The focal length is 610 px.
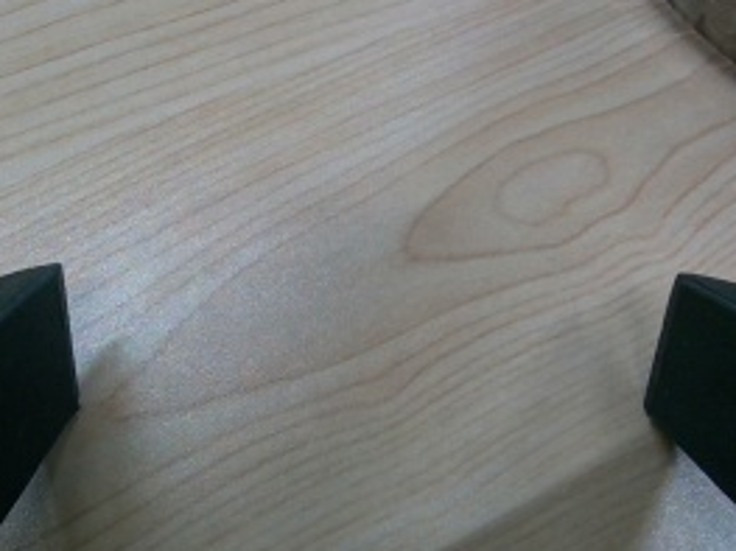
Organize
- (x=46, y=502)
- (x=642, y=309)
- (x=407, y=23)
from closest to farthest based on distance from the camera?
1. (x=46, y=502)
2. (x=642, y=309)
3. (x=407, y=23)

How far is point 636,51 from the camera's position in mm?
135

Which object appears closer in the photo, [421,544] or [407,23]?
[421,544]

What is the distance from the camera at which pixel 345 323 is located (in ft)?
0.34

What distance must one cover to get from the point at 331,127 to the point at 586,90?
0.175ft

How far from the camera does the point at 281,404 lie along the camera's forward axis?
3.75 inches

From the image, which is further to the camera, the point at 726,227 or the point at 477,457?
the point at 726,227

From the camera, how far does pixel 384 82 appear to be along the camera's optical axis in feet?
0.41

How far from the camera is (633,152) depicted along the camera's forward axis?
4.86 inches

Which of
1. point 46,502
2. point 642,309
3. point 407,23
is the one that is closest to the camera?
point 46,502

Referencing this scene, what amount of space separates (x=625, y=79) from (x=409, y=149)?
0.163 ft

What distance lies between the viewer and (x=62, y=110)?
0.12 m

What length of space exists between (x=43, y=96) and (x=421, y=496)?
103 millimetres

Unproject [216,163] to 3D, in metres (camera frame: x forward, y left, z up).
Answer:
(0.113, 0.029, 0.021)

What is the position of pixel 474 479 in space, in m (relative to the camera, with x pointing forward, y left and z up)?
(0.094, -0.016, -0.031)

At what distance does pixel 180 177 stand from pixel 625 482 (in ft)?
0.30

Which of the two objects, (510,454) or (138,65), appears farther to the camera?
(138,65)

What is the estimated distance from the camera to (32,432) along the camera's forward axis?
72mm

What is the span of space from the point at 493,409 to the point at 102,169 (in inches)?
3.23

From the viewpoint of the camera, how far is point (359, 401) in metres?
0.10

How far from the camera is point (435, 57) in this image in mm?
130

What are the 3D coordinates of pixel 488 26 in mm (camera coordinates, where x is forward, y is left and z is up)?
(135, -26, 54)

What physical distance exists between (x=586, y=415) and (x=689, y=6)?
0.311ft
